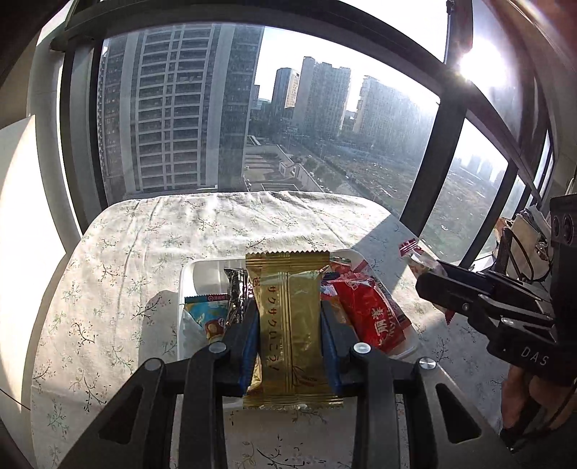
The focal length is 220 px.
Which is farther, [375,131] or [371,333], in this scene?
[375,131]

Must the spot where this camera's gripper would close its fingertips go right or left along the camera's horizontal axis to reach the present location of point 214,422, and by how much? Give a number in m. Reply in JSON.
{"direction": "left", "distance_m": 0.021}

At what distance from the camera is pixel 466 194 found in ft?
2.993

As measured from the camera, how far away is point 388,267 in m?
0.391

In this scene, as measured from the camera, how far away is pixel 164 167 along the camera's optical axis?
0.476 m

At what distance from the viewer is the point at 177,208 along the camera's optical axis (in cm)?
43.8

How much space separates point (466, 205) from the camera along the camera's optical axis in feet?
3.204

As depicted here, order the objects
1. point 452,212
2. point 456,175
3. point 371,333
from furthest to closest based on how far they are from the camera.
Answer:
point 452,212 → point 456,175 → point 371,333

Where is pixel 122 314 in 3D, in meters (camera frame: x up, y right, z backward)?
(-0.083, -0.218, -0.220)

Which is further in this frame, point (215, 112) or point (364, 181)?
point (364, 181)

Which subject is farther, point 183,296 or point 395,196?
point 395,196

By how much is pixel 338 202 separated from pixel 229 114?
1.205ft

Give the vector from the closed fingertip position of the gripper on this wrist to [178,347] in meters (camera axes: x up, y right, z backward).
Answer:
(-0.061, -0.109, -0.054)

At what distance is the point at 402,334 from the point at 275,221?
12.70 inches

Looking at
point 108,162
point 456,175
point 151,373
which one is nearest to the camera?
point 151,373

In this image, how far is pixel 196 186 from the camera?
0.538 metres

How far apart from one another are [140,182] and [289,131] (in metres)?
0.418

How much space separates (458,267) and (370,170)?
616 millimetres

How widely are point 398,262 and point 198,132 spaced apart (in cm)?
54.3

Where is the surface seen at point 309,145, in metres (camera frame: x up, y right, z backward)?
(0.292, 0.055, -0.564)

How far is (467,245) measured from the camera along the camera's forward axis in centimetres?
133.0

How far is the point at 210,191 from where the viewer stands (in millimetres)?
554

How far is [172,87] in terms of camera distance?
0.356 m

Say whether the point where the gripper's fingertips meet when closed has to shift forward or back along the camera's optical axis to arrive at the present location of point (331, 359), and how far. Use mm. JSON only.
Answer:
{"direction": "back", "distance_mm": 51}

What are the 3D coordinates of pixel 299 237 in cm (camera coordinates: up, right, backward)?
(2.5, 2.0, -41.7)

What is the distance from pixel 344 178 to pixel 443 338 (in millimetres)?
545

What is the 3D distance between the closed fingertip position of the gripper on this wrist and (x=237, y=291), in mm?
99
